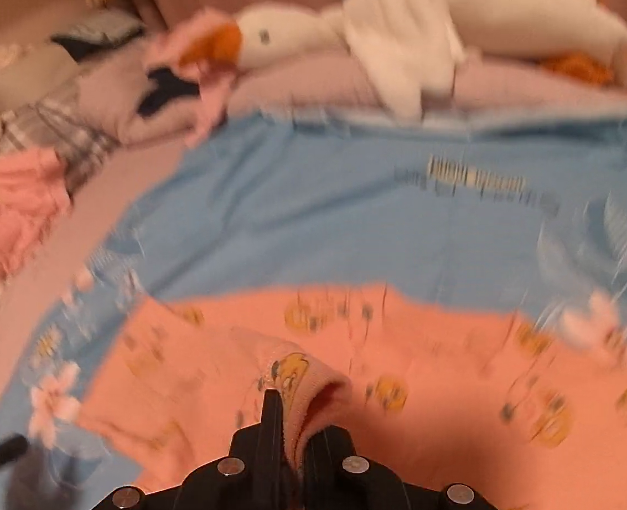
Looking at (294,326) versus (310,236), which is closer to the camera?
(294,326)

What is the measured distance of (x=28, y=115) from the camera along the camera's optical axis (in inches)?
26.22

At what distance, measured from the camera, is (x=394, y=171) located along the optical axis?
1.185 feet

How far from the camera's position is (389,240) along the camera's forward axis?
30.6 cm

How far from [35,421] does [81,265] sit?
0.254 m

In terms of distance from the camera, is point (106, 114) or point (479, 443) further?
point (106, 114)

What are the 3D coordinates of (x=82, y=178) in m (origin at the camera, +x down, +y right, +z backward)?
(-0.224, -0.580, -0.718)

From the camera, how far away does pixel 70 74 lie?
84.2 centimetres

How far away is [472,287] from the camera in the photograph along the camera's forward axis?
9.89 inches

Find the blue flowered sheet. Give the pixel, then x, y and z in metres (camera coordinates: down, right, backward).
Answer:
(318,210), at (-0.046, 0.005, -0.353)

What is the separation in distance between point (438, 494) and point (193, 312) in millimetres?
276

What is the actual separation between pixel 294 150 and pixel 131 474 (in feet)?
1.415

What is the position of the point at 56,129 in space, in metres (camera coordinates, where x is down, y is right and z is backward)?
(-0.389, -0.691, -0.709)

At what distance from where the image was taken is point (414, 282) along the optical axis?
268 mm

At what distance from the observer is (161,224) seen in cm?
42.2

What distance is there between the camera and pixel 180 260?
13.99 inches

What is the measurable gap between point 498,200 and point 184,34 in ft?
2.395

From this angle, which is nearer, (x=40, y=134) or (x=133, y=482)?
(x=133, y=482)

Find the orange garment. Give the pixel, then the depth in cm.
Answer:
(429, 415), 18.4 cm
